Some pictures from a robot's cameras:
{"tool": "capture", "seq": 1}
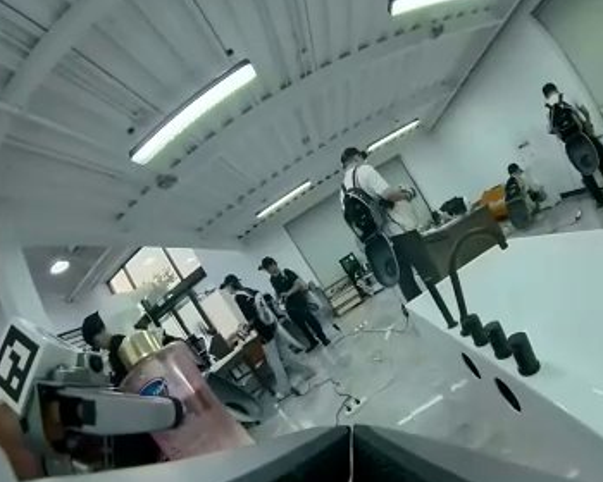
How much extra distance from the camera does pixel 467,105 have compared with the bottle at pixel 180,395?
4.11 meters.
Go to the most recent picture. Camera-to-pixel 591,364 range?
0.25 meters.
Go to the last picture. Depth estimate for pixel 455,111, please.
4.72 meters.
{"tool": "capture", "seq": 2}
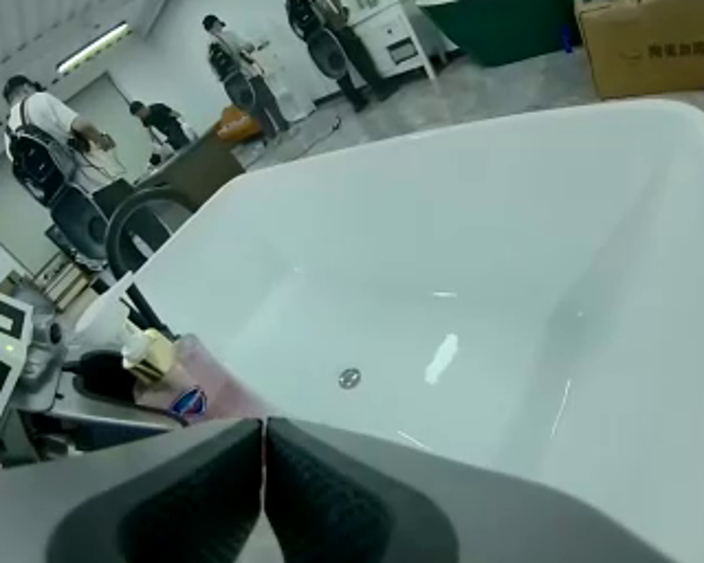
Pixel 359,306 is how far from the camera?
1.14 meters.
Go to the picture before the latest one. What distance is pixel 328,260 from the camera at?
5.11 meters.
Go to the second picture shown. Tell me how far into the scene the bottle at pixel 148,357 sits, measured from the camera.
0.22 meters.
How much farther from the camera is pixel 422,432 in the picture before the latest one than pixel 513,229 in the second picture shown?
0.23 meters.
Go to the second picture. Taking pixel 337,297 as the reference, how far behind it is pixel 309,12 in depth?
1.19 meters.
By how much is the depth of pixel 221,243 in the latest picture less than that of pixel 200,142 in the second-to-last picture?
1.73 meters.
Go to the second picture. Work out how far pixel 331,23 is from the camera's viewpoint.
2.49 meters.
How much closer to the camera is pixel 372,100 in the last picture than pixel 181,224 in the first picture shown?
1.24 meters.
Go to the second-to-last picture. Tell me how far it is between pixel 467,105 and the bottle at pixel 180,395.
5.90 meters.
